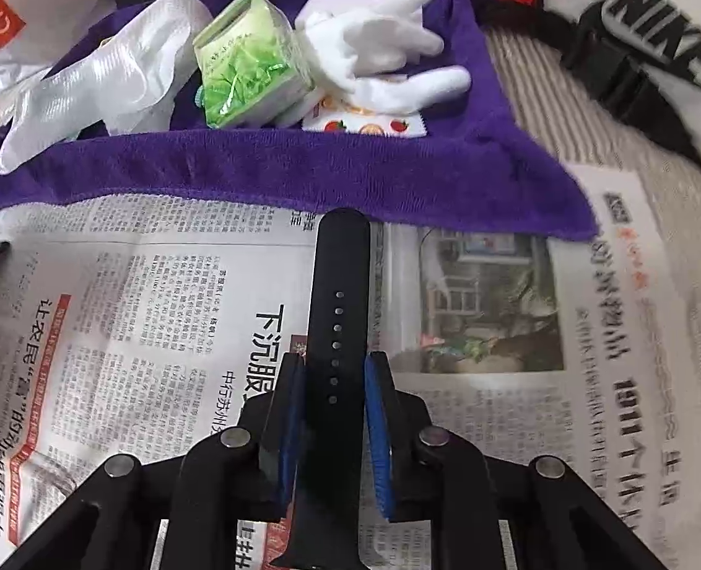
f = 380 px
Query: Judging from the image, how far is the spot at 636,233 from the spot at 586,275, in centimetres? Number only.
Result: 5
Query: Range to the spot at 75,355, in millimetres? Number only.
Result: 139
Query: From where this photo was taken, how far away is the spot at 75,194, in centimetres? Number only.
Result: 17
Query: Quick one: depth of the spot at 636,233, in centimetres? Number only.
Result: 16
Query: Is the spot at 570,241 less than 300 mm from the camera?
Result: Yes
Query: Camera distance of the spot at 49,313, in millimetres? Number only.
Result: 149
